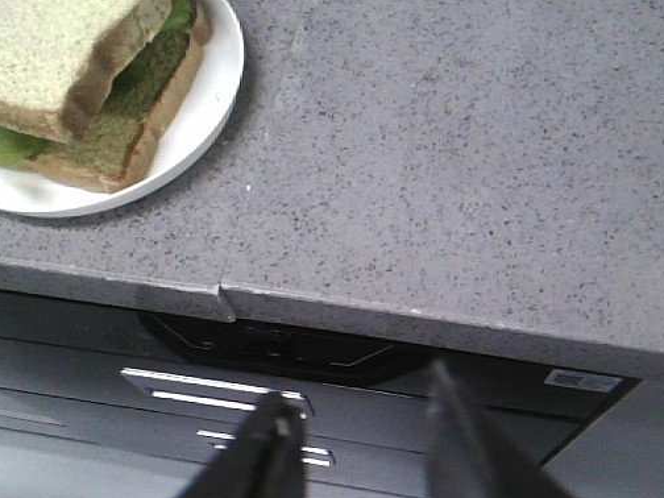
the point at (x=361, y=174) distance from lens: 34.3 centimetres
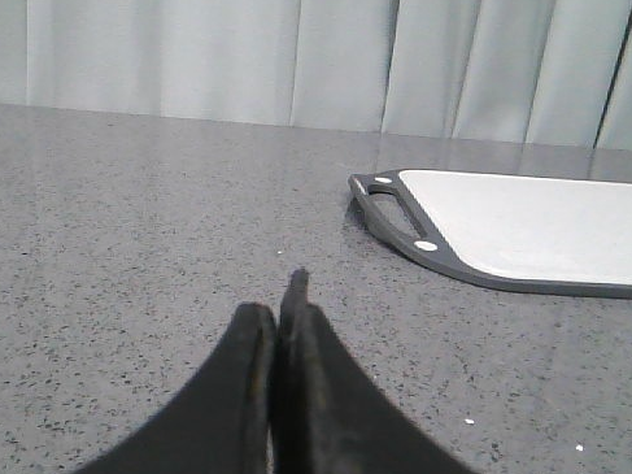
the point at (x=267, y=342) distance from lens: 10.8 centimetres
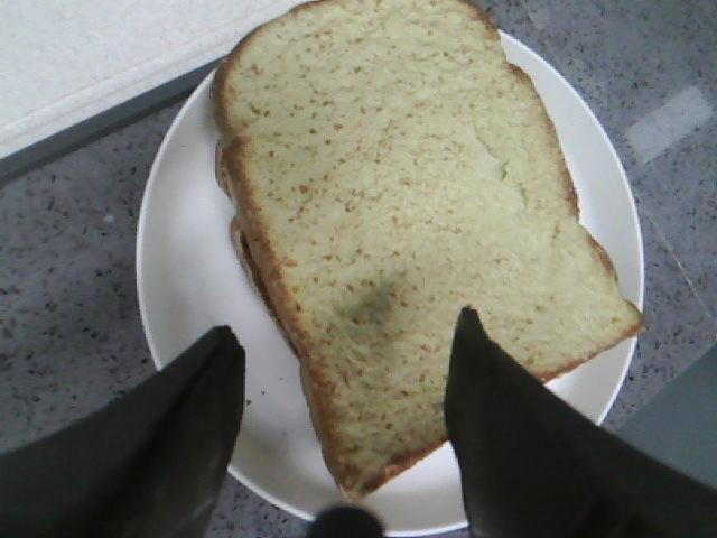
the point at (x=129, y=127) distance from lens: 19.3 centimetres
